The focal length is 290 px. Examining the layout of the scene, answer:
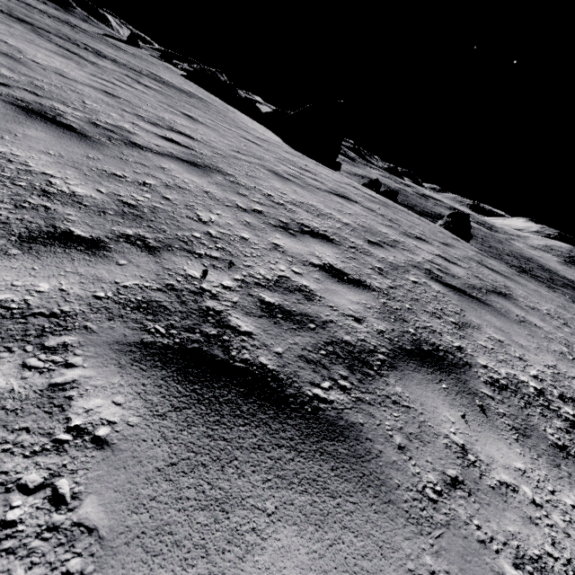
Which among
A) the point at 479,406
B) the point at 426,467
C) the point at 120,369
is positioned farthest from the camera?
the point at 479,406

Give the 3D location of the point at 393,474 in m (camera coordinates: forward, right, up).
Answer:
(1.33, 0.49, -0.87)

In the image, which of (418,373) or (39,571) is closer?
(39,571)

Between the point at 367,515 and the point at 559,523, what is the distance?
1.18m

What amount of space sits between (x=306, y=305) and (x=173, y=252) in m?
1.08

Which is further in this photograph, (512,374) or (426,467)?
(512,374)

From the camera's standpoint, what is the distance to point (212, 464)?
106cm

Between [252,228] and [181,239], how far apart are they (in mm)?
970

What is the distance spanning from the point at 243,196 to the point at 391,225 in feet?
13.5

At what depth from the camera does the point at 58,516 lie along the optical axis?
796 millimetres

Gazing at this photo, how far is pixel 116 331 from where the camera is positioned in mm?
1366

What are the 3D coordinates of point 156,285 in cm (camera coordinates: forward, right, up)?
(176, -80, 1)

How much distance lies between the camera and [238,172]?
16.9ft

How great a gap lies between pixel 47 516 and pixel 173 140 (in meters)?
5.64

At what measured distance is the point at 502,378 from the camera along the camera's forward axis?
2.56m

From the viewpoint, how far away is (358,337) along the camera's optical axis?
219cm

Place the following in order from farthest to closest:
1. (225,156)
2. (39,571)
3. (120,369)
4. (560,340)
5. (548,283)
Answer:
(548,283) → (225,156) → (560,340) → (120,369) → (39,571)

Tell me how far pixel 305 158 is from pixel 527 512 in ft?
42.9

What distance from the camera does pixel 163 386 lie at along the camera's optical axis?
123 centimetres

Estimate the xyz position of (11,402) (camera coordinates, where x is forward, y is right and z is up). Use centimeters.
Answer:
(97, -93, -39)

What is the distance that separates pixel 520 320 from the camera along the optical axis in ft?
14.4

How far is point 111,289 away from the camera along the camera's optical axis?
1579mm

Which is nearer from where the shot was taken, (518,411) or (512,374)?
(518,411)
